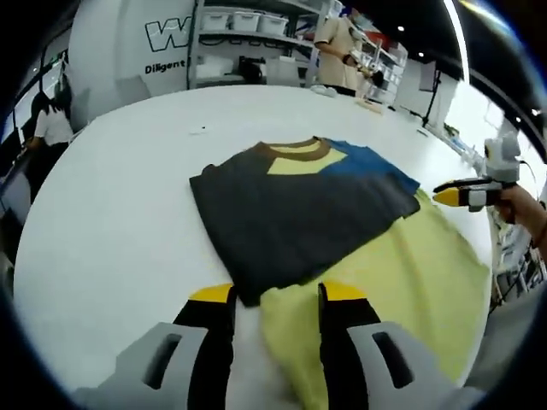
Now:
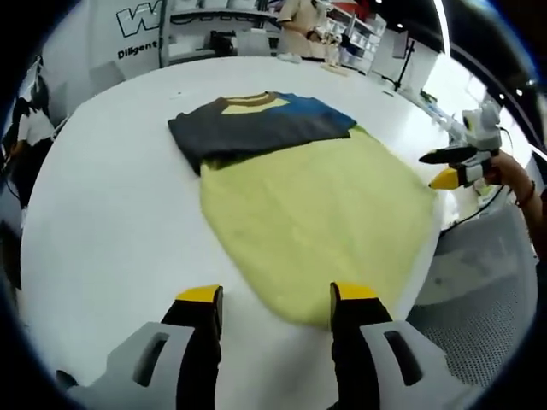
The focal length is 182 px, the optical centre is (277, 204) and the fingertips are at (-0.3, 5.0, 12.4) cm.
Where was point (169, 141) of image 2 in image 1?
[191, 210]
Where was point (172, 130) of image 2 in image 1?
[195, 193]
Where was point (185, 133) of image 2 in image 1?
[213, 201]
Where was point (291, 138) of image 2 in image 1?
[368, 219]
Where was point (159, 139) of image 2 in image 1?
[177, 203]
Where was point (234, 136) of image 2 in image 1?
[287, 214]
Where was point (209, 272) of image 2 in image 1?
out of view
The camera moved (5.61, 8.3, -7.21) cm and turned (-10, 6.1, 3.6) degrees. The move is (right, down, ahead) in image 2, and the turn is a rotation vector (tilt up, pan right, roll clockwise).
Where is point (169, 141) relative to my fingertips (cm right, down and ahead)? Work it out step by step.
Match in image 1: (191, 210)
Lens distortion: too large to triangulate
Estimated depth ≈ 22.6 cm
Right of the camera ≈ -16.2 cm
Down from the camera ≈ -9.5 cm
Offset = (right, down, depth) − fingertips = (-16.2, -9.5, 22.6) − (-0.3, 5.0, 12.4) = (-15.9, -14.5, 10.2) cm
Would the fingertips close on that exact spot? no
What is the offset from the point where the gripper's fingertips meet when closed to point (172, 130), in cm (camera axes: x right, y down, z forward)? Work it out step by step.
Match in image 1: (195, 193)
Lens distortion: too large to triangulate
Estimated depth ≈ 23.0 cm
Right of the camera ≈ -16.4 cm
Down from the camera ≈ -11.6 cm
Offset = (right, down, depth) − fingertips = (-16.4, -11.6, 23.0) − (-0.3, 5.0, 12.4) = (-16.1, -16.6, 10.6) cm
Would the fingertips close on that exact spot? no
